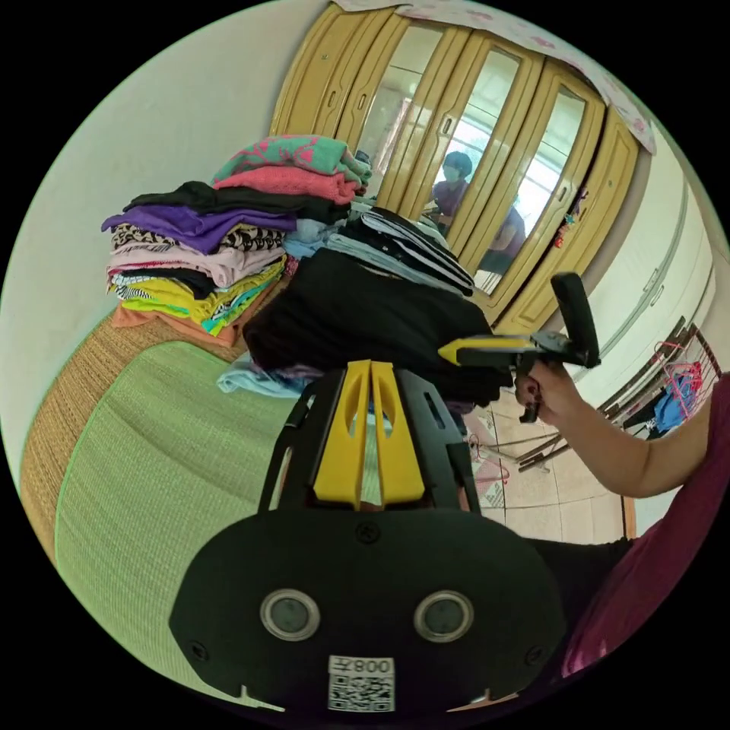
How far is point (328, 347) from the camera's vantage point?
42.5cm

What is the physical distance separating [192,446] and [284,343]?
0.359 m

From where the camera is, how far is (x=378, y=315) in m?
0.483

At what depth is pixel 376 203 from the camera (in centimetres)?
123.7

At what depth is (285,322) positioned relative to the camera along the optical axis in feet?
1.236

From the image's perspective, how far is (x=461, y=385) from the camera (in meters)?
0.452

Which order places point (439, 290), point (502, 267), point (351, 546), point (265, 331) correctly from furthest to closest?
point (502, 267), point (439, 290), point (265, 331), point (351, 546)

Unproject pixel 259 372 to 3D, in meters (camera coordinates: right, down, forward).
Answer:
(-0.276, -0.001, 0.509)

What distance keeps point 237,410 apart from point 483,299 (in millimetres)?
1803

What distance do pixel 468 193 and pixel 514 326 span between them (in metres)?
1.192

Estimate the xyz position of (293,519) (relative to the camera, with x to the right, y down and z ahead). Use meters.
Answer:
(-0.021, 0.041, 0.049)

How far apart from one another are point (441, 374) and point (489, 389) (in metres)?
0.123

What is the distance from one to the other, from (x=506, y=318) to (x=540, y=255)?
0.612 m

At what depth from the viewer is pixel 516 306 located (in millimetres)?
1478

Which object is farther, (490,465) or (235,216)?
(490,465)

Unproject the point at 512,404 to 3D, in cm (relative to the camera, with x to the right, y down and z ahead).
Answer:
(168.3, 36.3, 212.0)

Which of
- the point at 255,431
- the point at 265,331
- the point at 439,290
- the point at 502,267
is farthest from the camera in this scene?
the point at 502,267

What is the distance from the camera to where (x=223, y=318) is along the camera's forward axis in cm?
53.1

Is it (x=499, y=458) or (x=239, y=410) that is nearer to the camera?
(x=239, y=410)

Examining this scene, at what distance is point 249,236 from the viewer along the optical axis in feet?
1.541

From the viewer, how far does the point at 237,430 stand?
461mm

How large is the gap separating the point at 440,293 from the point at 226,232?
0.631 m

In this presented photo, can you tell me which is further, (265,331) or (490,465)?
(490,465)
